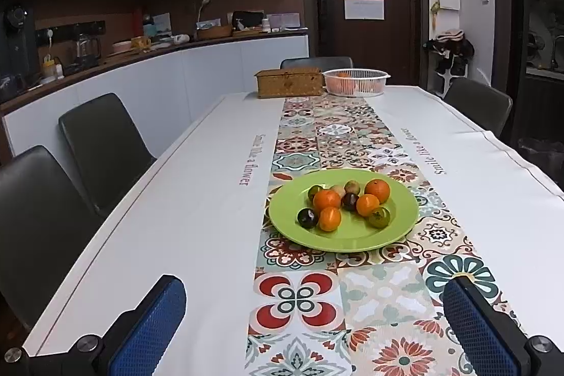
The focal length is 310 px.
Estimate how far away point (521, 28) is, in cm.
155.8
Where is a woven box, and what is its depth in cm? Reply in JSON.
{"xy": [290, 83], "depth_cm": 116.7}
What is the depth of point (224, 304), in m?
0.327
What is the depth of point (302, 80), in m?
1.163
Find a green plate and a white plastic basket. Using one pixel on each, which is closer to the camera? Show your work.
Green plate: pixel (389, 235), depth ≈ 39.6 cm
White plastic basket: pixel (356, 81), depth ≈ 111.0 cm
Depths: 39.6 < 111.0
Answer: green plate
